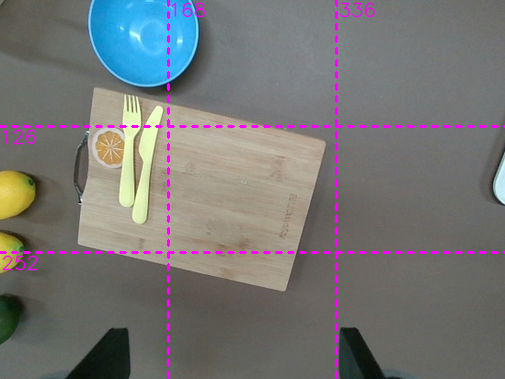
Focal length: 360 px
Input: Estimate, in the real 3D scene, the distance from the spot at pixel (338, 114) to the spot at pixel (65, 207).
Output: 16.8 inches
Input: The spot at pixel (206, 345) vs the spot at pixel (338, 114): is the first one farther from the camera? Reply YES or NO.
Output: YES
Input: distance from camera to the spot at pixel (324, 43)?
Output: 19.0 inches
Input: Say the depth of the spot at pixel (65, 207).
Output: 21.4 inches
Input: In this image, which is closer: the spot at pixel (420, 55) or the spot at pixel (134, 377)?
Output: the spot at pixel (420, 55)
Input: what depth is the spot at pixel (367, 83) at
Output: 19.3 inches
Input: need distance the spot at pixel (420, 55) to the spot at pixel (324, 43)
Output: 5.2 inches
